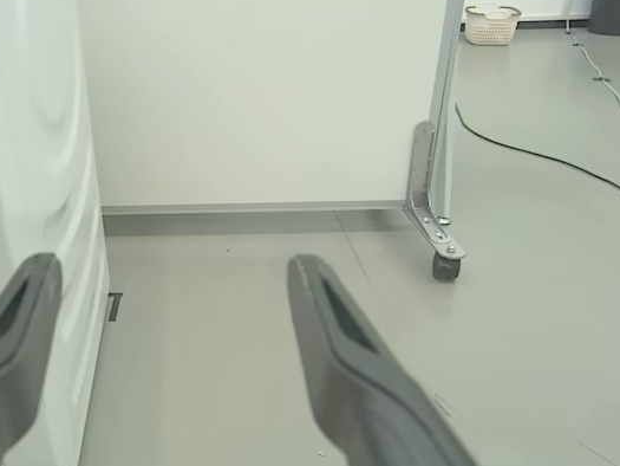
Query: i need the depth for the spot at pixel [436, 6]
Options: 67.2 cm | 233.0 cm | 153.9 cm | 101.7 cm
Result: 101.7 cm
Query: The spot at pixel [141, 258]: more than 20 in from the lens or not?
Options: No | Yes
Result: Yes
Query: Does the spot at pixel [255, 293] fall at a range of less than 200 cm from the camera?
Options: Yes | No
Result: Yes
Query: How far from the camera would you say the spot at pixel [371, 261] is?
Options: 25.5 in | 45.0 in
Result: 45.0 in
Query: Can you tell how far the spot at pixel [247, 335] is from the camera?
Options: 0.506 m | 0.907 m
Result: 0.907 m
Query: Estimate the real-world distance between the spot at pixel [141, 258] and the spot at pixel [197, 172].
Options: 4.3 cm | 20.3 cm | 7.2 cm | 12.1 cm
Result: 20.3 cm
